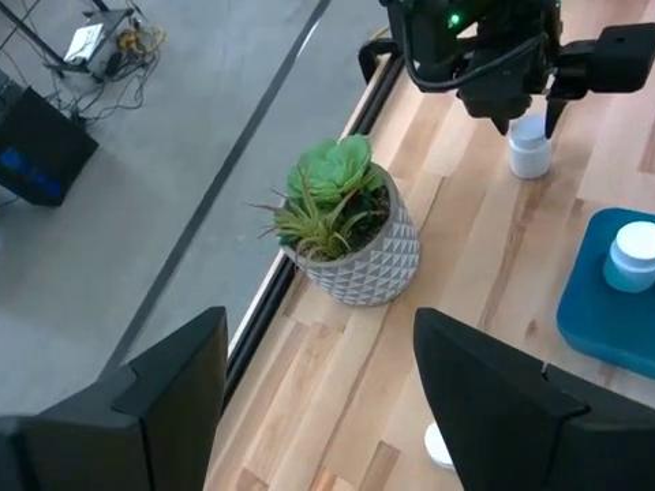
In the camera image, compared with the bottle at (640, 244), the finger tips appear lower.
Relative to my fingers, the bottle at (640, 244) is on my right.
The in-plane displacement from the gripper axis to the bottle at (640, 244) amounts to 288 millimeters right and 65 millimeters down.
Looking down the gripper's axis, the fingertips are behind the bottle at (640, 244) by 248 millimeters.
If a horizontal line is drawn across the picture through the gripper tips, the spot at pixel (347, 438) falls below it.
